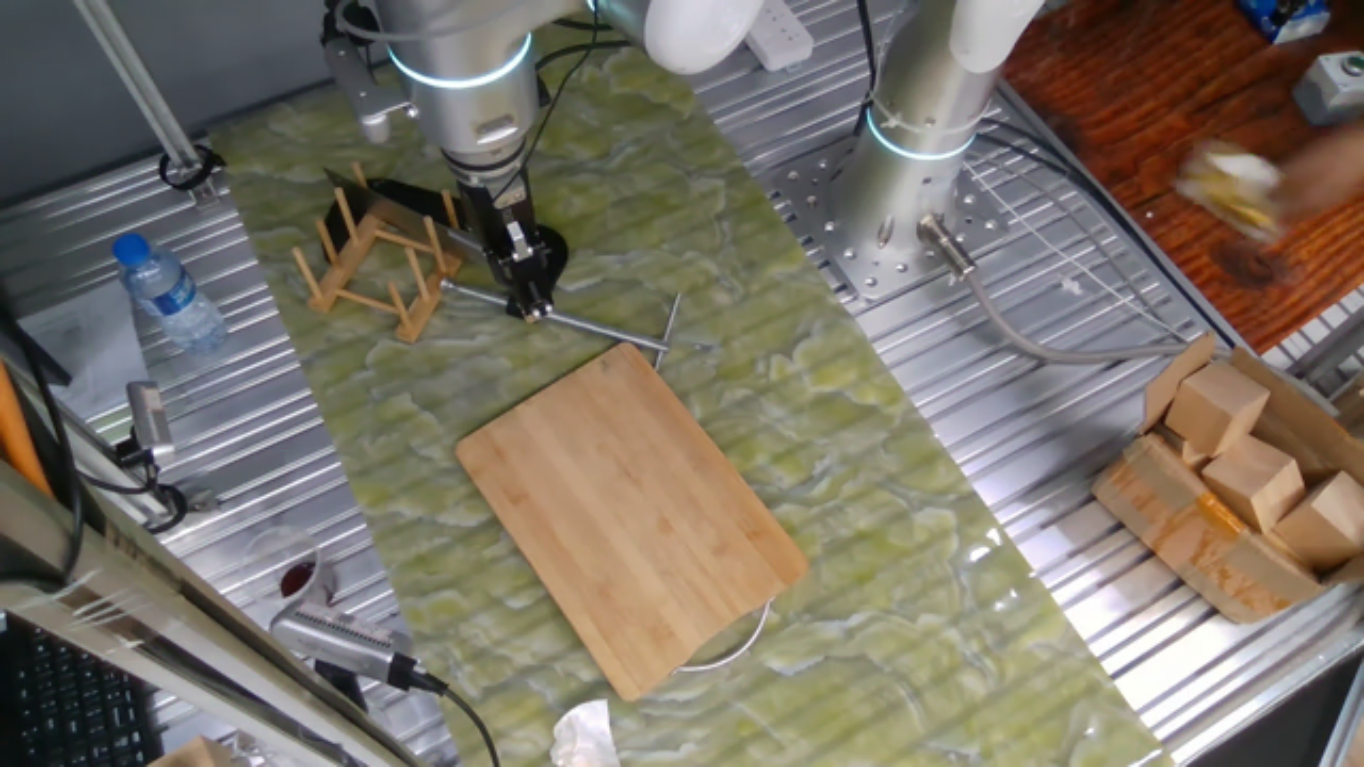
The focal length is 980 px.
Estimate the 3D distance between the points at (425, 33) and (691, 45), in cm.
17.3
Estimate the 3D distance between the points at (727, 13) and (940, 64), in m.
0.413
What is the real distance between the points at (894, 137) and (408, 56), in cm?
58.7
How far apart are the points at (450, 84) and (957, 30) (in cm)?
49.5
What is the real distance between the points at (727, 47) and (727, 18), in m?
0.028
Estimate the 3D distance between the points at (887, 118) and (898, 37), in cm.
8.8
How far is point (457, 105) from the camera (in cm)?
69.4
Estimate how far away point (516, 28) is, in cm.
66.9
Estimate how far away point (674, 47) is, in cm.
62.6
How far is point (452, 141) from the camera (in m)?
0.729
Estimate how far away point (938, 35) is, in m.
0.941
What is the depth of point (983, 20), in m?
0.895
